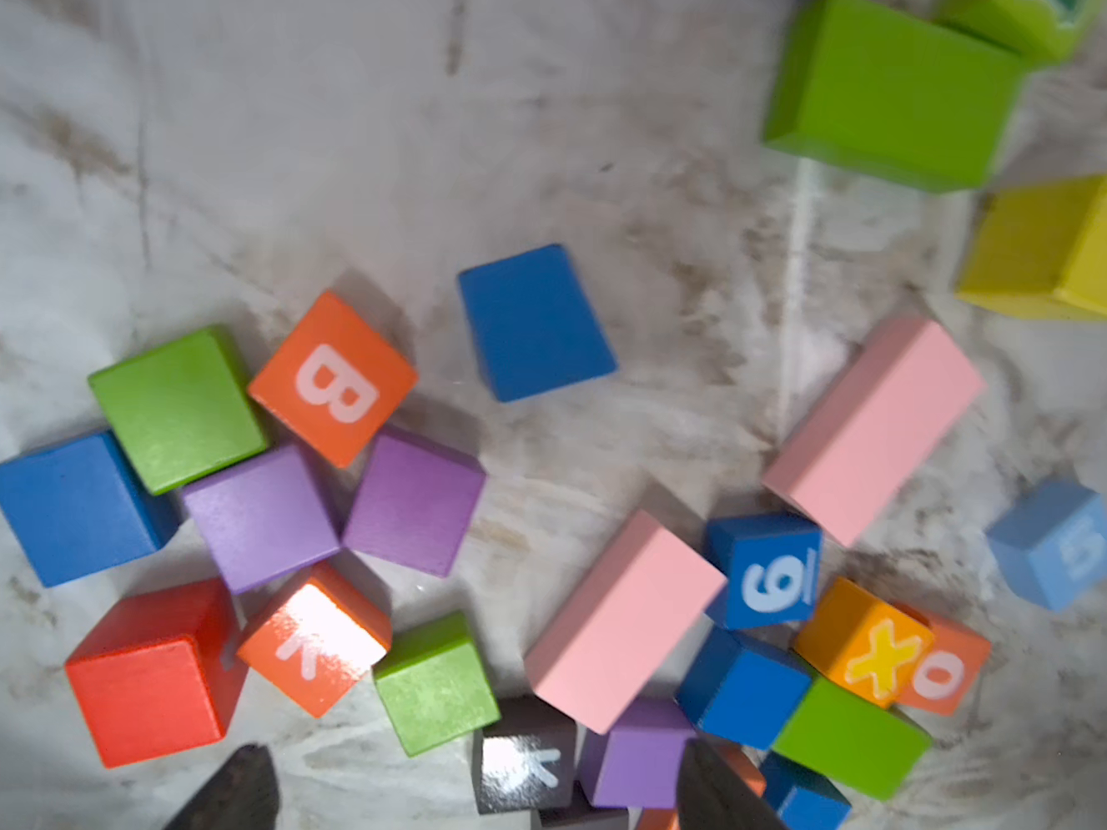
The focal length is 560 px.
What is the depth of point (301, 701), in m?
0.152
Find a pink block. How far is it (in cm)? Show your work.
Location: (873, 430)
Endpoints: (830, 388), (922, 462)
Size in the image = sqrt((922 - 830)^2 + (462 - 388)^2) = 118 px
True size ≈ 3.4 cm
Distance from the camera = focal length * true size / size in the image = 560 * 3.4 / 118 = 16.1 cm
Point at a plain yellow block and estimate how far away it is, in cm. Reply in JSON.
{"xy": [1073, 247], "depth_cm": 14.1}
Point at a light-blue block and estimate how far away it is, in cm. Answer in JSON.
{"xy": [1056, 549], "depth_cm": 18.4}
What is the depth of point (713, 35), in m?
0.142
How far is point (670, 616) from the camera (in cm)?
16.5
